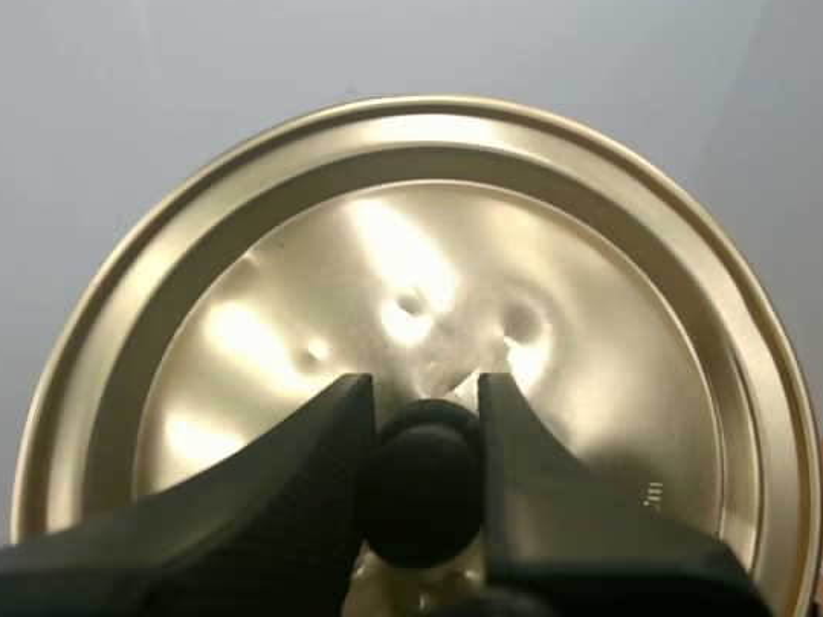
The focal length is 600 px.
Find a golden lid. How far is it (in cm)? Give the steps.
Pixel: (602, 281)
Endpoints: (81, 302), (798, 372)
Apparent size = sqrt((798 - 81)^2 + (372 - 302)^2) = 720 px
True size ≈ 15.7 cm
Distance = focal length * true size / apparent size = 600 * 15.7 / 720 = 13.1 cm
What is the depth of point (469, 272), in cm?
14.1
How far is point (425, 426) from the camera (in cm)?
11.2
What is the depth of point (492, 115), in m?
0.137
